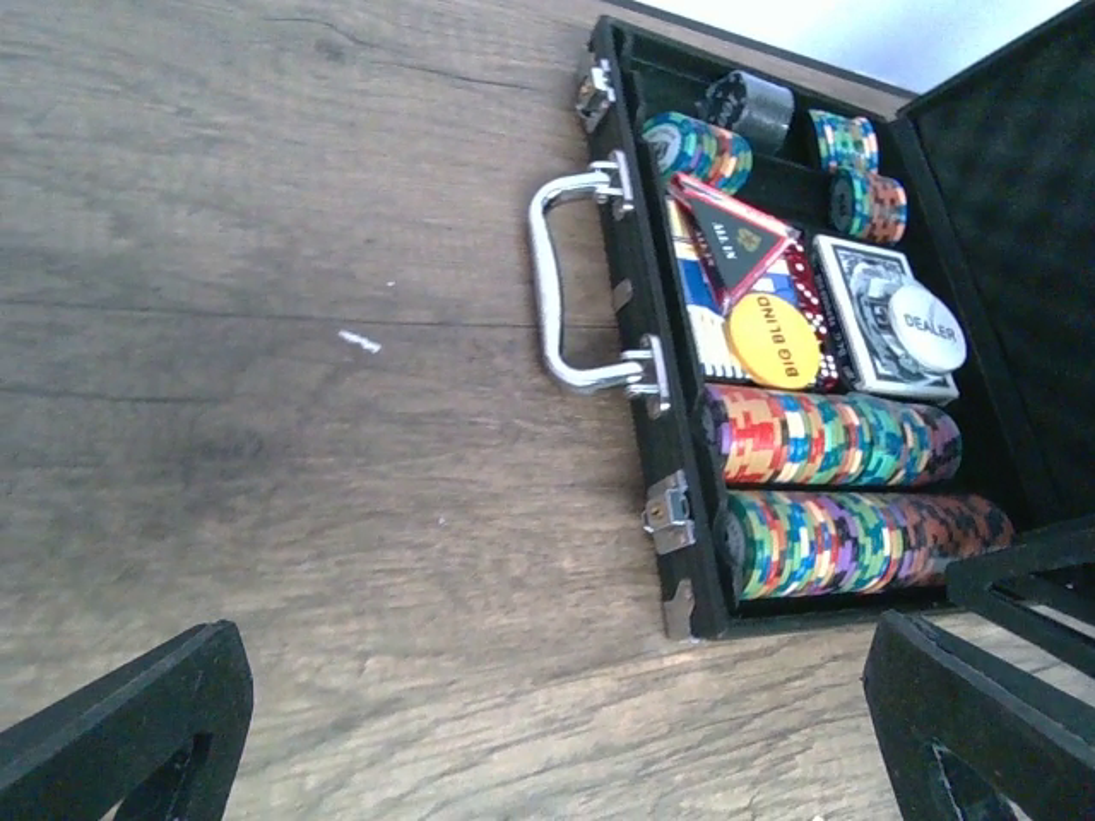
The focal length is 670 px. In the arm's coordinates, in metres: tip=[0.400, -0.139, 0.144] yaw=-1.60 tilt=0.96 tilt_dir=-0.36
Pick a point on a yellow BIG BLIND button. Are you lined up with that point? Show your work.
Yellow BIG BLIND button: pixel (774, 342)
Spot straight below the gripper: (377, 704)
Gap right in the image ≈ 0.149 m
Gap up in the image ≈ 0.145 m
Image right, in the arm's axes = (cos(yaw), sin(yaw)) = (cos(-1.60), sin(-1.60)) = (-0.029, -1.000)
Image up, in the arm's axes = (-sin(yaw), cos(yaw)) = (1.000, -0.029)
Move = gap right * image right + gap up * image up = 0.149 * (-0.029, -1.000) + 0.145 * (1.000, -0.029) = (0.141, -0.153) m
Goal = tip + move = (0.400, -0.139) + (0.141, -0.153) = (0.541, -0.292) m
Distance to move = sqrt(0.141^2 + (-0.153)^2) = 0.208 m
Lined up (within 0.02 m)? 0.208 >= 0.02, so no
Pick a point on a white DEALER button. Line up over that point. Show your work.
White DEALER button: pixel (929, 334)
Spot straight below the gripper: (377, 704)
Gap right in the image ≈ 0.245 m
Gap up in the image ≈ 0.169 m
Image right, in the arm's axes = (cos(yaw), sin(yaw)) = (cos(-1.60), sin(-1.60)) = (-0.029, -1.000)
Image up, in the arm's axes = (-sin(yaw), cos(yaw)) = (1.000, -0.029)
Move = gap right * image right + gap up * image up = 0.245 * (-0.029, -1.000) + 0.169 * (1.000, -0.029) = (0.162, -0.250) m
Goal = tip + move = (0.400, -0.139) + (0.162, -0.250) = (0.562, -0.389) m
Distance to move = sqrt(0.162^2 + (-0.250)^2) = 0.298 m
Lined up before moving (within 0.02 m)? 0.298 >= 0.02, so no
